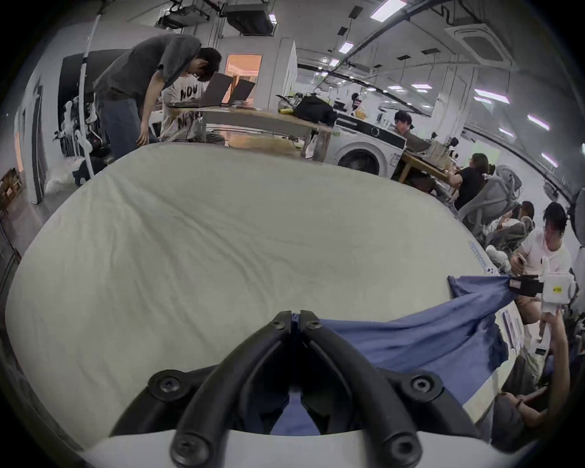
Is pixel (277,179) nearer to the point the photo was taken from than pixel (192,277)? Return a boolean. False
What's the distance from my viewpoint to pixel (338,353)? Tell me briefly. Maybe 2.5 in.
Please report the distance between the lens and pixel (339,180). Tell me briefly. 28.1 in, roughly.
